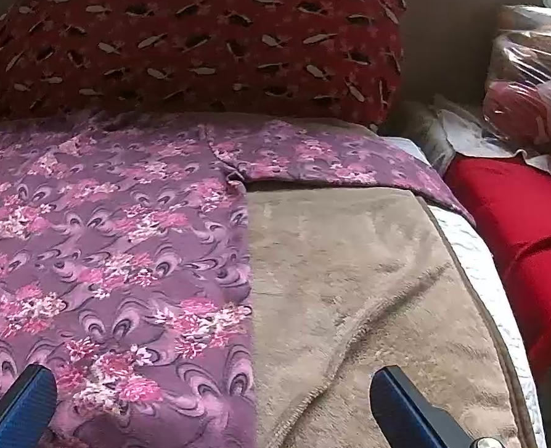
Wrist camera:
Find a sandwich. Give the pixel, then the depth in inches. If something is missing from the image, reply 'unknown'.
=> unknown
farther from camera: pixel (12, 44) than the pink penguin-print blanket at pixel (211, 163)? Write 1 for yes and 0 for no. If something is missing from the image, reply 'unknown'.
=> unknown
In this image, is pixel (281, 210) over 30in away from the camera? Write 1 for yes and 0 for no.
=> 0
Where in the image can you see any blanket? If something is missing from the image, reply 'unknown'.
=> (359, 328)
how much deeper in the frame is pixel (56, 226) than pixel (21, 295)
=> Roughly 2.9in.
